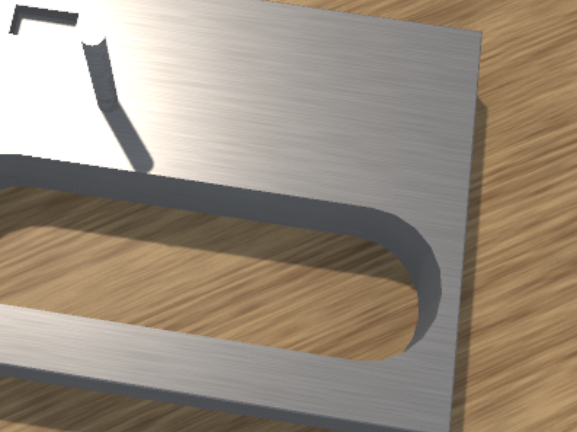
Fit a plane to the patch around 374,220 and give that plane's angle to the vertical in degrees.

0

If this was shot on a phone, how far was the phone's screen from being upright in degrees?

71

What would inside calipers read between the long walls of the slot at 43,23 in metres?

0.01

